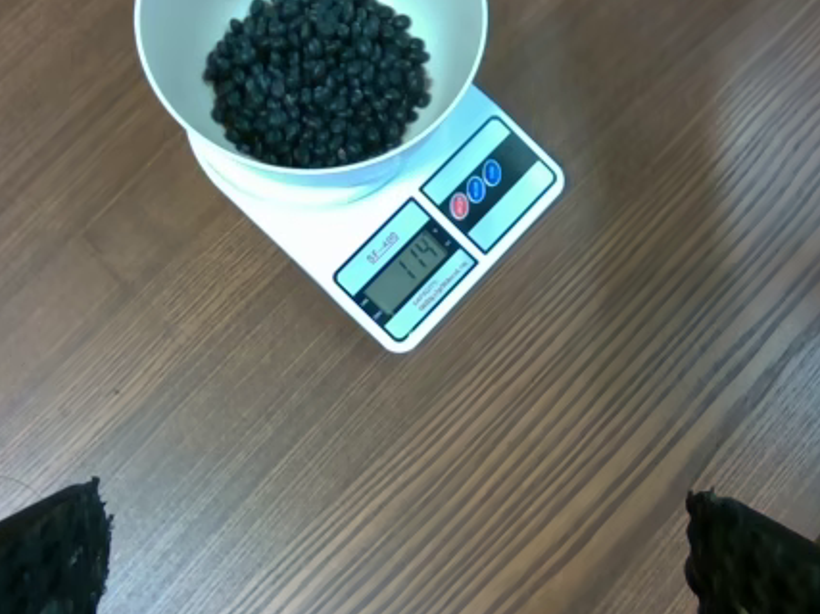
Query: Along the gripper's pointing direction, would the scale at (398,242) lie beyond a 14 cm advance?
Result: yep
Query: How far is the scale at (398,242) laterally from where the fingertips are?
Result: 0.7 cm left
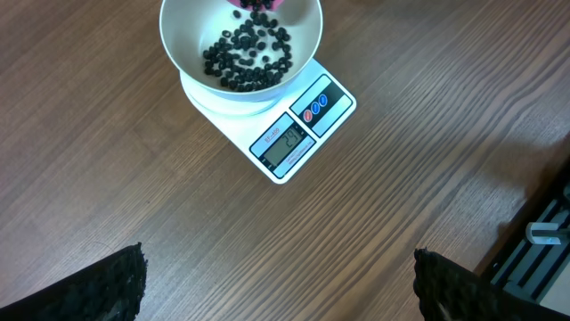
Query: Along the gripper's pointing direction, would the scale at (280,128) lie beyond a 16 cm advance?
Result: yep
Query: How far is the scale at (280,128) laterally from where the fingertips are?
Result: 0.7 cm left
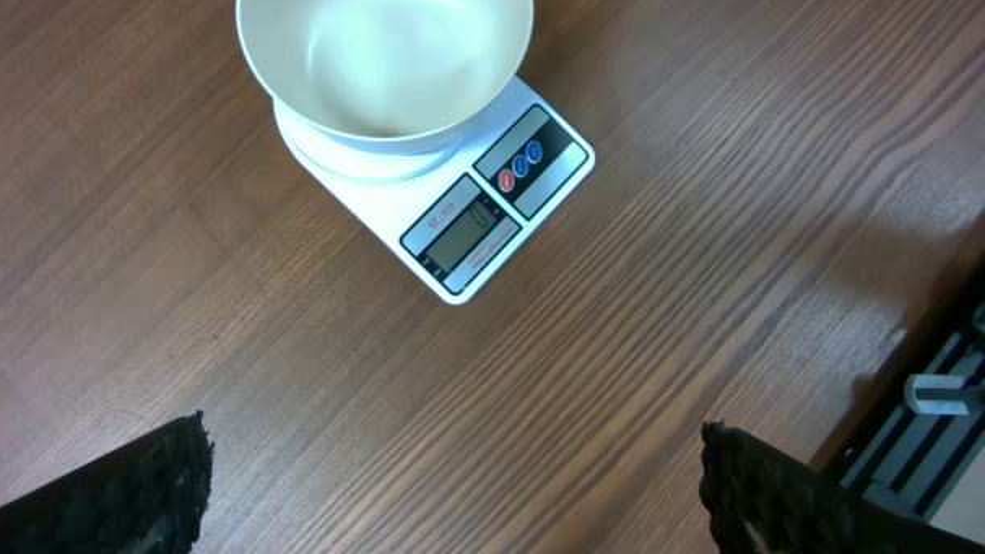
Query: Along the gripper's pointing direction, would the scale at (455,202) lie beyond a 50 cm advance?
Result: nope
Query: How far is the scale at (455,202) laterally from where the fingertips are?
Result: 0.7 cm left
